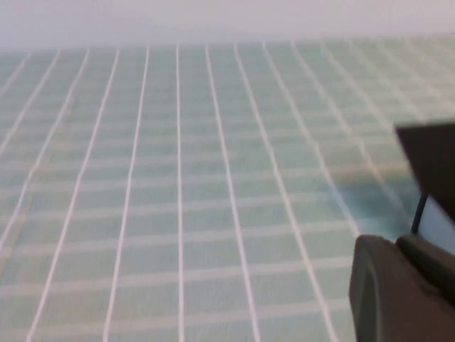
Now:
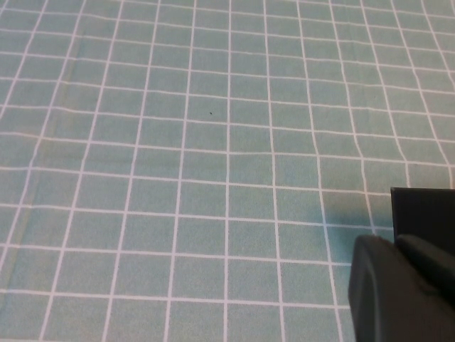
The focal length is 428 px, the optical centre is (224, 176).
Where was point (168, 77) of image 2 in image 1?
[158, 113]
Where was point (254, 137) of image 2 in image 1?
[248, 141]
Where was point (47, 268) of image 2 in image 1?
[42, 267]
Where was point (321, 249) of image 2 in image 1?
[339, 212]
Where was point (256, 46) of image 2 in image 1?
[237, 84]
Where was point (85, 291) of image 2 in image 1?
[85, 281]
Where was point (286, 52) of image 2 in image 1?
[266, 84]
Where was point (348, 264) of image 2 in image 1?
[372, 221]
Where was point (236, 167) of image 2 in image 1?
[235, 164]
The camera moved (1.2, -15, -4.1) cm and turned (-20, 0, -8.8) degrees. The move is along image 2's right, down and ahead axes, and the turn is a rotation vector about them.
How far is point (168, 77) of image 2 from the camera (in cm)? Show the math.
Match in image 1: (158, 113)
Lens distortion: small
With the camera's turn undone = (158, 113) rotated by (20, 0, 8.8) degrees = (174, -66)
Disparity in y = -66 - 77 = -143 px
Pixels from centre = -66 - 176 = -242 px
Depth = (focal length * move down - pixels from centre * move ahead) / disparity = (428 * (-15) - (-242) * (-4.1)) / (-143) = (-6420 - 992.2) / (-143) = -7412.2 / (-143) = 51.8 cm
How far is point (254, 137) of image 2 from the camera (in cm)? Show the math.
Match in image 1: (248, 141)
Lens distortion: small
With the camera's turn undone = (248, 141) rotated by (20, 0, 8.8) degrees = (268, -15)
Disparity in y = -15 - 137 = -152 px
Pixels from centre = -15 - 176 = -191 px
Depth = (focal length * move down - pixels from centre * move ahead) / disparity = (428 * (-15) - (-191) * (-4.1)) / (-152) = (-6420 - 783.1) / (-152) = -7203.1 / (-152) = 47.4 cm
